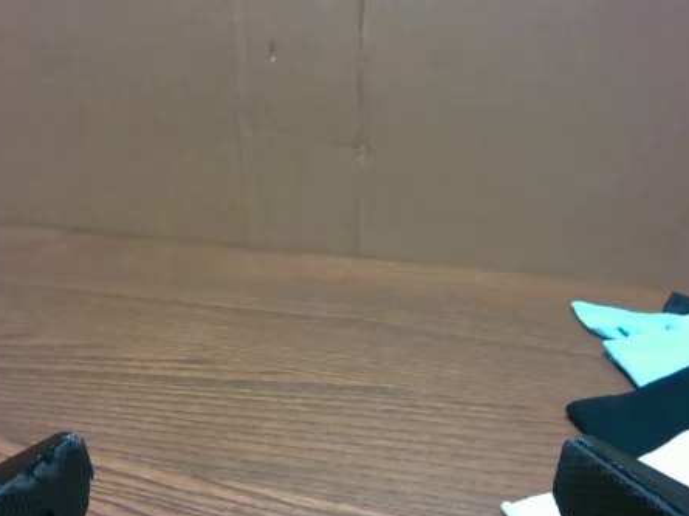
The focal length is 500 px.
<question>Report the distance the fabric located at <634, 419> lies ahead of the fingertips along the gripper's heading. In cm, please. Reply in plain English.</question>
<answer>The remaining forward travel before the fingers are even with the fabric located at <634, 419> is 21.2 cm.</answer>
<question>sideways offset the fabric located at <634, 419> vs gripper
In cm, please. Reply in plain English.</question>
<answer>The TCP must translate sideways to align with the fabric located at <634, 419>, by 22.2 cm to the right.</answer>
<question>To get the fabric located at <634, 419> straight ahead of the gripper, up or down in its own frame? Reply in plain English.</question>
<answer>In gripper coordinates, the vertical direction toward the fabric located at <634, 419> is down.</answer>
